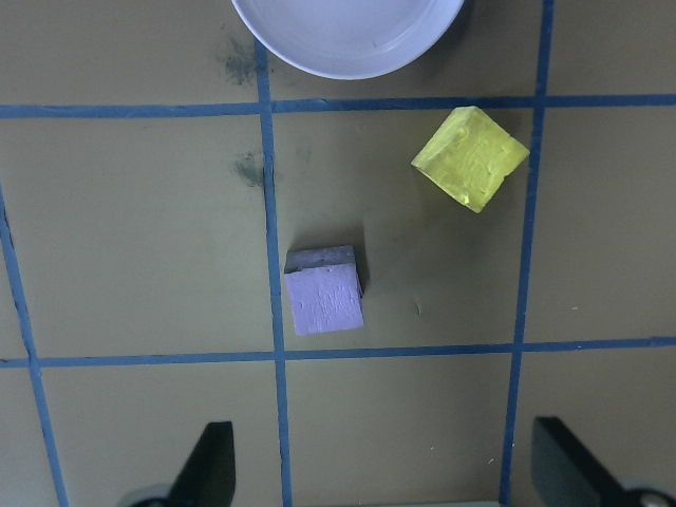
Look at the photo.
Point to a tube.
I can't answer that: there isn't a tube in the photo.
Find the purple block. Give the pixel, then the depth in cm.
(324,293), 40.6 cm
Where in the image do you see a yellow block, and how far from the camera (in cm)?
(470,158), 38.1 cm
